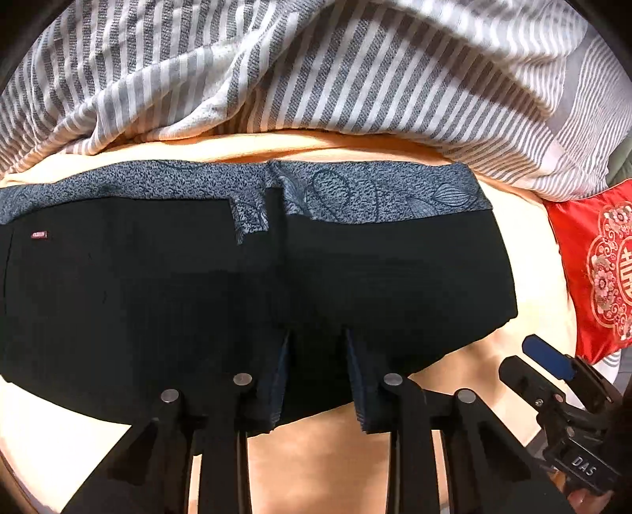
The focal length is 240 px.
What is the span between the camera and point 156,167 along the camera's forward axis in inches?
5.13

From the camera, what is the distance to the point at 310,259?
0.467ft

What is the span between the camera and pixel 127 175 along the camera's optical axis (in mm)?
121

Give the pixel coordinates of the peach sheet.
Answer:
(336, 455)

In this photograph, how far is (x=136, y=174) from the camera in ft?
0.406

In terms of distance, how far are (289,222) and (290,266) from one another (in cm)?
2.8

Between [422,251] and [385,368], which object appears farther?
[422,251]

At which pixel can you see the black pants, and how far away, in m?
[198, 301], 0.123 m

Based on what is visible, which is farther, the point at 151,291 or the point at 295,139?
the point at 295,139

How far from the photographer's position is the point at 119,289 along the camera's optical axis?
11.2cm

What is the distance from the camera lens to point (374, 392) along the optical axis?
0.235 feet

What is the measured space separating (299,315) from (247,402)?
0.069 m

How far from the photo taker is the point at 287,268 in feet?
0.456

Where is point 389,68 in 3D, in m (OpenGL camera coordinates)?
(0.053, 0.148, -0.129)

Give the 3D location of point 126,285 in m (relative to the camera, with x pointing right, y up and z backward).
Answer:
(-0.115, -0.010, -0.114)

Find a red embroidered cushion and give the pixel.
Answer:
(604, 277)

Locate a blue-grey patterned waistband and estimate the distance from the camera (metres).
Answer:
(356,190), 0.163 metres

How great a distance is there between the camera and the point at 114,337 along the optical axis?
10.1 cm

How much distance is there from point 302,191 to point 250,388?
12.6cm

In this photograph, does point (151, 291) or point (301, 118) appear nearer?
point (151, 291)

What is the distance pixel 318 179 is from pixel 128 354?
166 millimetres
